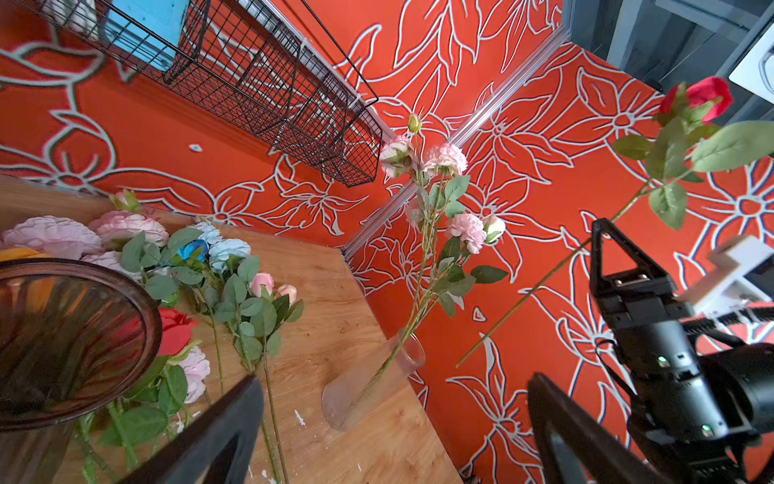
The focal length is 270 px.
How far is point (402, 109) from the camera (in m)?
0.692
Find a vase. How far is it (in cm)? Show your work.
Position in the image: (356, 392)
Edges: (325, 416), (420, 344)
Size in the image = sqrt((420 - 325)^2 + (416 - 344)^2) = 119 px
True size ≈ 21.3 cm
Distance from the camera = focal length * true size / size in the image = 270 * 21.3 / 119 = 48.3 cm
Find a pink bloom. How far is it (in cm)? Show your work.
Position in the image: (466, 226)
Edges: (453, 217), (484, 242)
Size in the image = sqrt((484 - 453)^2 + (242 - 217)^2) = 40 px
True size ≈ 6.7 cm
Distance from the camera = focal length * true size / size in the image = 270 * 6.7 / 40 = 45.2 cm
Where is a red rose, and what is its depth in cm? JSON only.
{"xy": [178, 325], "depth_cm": 31.4}
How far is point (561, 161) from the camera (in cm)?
74.2
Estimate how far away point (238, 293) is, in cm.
47.9
